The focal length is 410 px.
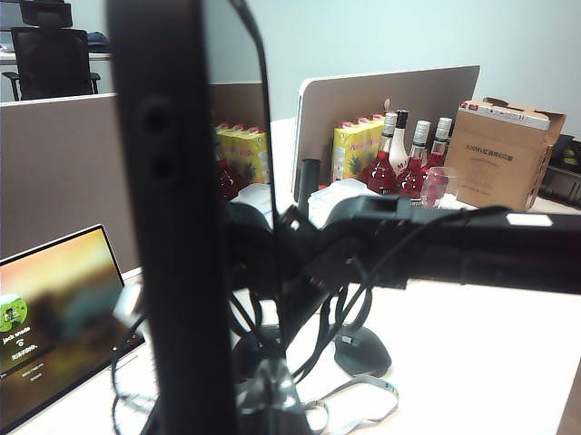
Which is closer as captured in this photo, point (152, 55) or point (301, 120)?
point (152, 55)

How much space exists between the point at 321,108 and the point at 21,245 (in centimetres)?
70.4

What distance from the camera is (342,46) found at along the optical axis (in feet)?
7.947

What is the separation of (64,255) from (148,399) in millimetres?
223

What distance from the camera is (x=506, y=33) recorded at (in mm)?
1850

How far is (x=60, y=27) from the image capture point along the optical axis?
2.928 meters

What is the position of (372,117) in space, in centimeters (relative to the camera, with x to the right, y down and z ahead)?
(21.7, -29.7, 120.5)

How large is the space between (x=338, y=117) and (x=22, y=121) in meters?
0.736

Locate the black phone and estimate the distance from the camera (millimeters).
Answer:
(173,227), 68 millimeters

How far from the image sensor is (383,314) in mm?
764

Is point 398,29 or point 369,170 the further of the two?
point 398,29

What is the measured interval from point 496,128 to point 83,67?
306.0 centimetres

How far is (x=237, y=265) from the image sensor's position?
0.320m

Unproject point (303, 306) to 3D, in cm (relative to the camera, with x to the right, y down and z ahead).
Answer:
(0.4, 6.9, 31.9)

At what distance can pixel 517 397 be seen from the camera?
2.036 feet

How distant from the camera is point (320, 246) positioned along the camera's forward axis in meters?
0.305

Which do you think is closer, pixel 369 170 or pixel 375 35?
pixel 369 170

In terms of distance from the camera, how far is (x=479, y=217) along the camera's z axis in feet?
0.915
